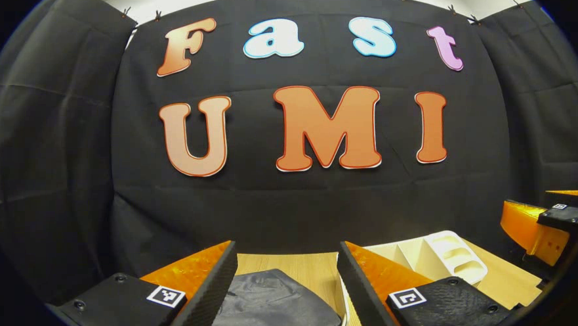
pixel [264, 10] camera depth = 0.63 m
depth at pixel [229, 149] = 0.71 m
depth to the bench near [287, 264] = 0.70 m
pixel [204, 180] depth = 0.74 m
